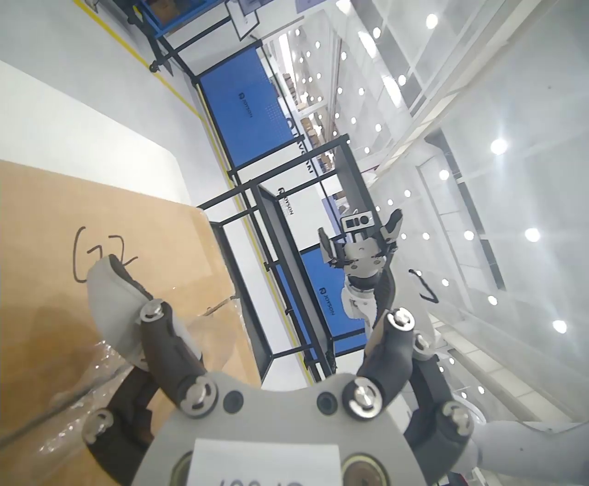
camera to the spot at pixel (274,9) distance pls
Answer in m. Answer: about 2.442 metres
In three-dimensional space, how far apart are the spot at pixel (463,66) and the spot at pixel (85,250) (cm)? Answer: about 514.8 centimetres
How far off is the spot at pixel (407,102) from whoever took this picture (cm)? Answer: about 413.6 centimetres
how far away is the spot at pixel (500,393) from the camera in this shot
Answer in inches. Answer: about 144.4 inches
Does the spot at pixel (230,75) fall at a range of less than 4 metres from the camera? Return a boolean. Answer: true
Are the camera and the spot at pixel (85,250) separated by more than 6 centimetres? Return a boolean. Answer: true
